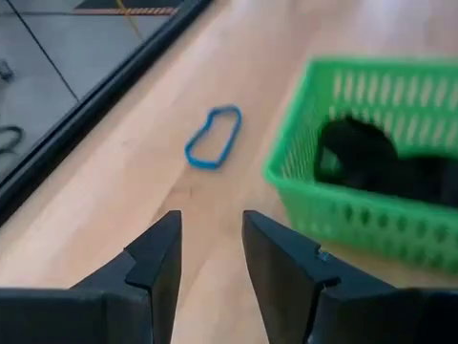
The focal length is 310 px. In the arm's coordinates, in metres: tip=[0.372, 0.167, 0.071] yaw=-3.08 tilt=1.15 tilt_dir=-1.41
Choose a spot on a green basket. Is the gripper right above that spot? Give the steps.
Green basket: at (423, 98)
Spot straight below the gripper: (239, 311)
Offset right in the image ≈ 0.124 m
Offset up in the image ≈ 0.095 m
Image right, in the arm's axes = (cos(yaw), sin(yaw)) = (cos(-3.08), sin(-3.08)) = (-0.998, -0.062)
Image up, in the arm's axes = (-sin(yaw), cos(yaw)) = (0.062, -0.998)
Move = offset right × image right + offset up × image up = 0.124 × (-0.998, -0.062) + 0.095 × (0.062, -0.998) = (-0.118, -0.102) m
Target = tip + move = (0.372, 0.167) + (-0.118, -0.102) = (0.254, 0.065) m
Length of the move = √((-0.118)² + (-0.102)²) = 0.156 m
Lined up (within 0.02 m)? 0.156 ≥ 0.02, so no
